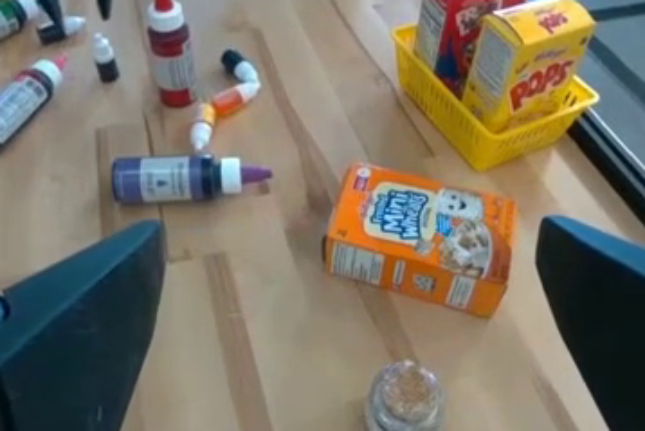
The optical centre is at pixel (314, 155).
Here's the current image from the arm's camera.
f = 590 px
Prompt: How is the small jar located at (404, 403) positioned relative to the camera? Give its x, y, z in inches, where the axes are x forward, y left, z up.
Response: (11.9, -1.9, -5.2)

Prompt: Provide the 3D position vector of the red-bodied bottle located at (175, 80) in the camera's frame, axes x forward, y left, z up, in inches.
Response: (20.0, 4.6, 2.3)

